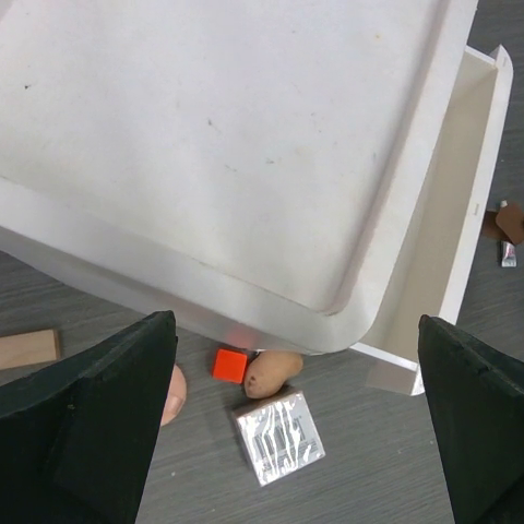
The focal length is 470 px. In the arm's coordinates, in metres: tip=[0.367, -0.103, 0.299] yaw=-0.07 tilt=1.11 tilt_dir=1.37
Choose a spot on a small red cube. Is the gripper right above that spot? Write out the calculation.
Small red cube: at (230, 360)
Where the gripper would land: (278, 328)
Gap right in the picture ≈ 0.006 m (as if seen from straight overhead; perspective puts the point's pixel left of the landing spot)
Gap up in the picture ≈ -0.007 m
Picture right, in the arm's axes = (cos(yaw), sin(yaw)) = (cos(-0.07), sin(-0.07)) = (0.998, -0.070)
Picture up, in the arm's axes = (-sin(yaw), cos(yaw)) = (0.070, 0.998)
Move = gap right · picture right + gap up · picture up = 0.006 · (0.998, -0.070) + (-0.007) · (0.070, 0.998) = (0.005, -0.007) m
Target = tip + move = (0.367, -0.103) + (0.005, -0.007) = (0.372, -0.110) m
Distance to move = √(0.005² + (-0.007)²) = 0.009 m
Lined up (within 0.02 m)? 0.009 < 0.02, so yes
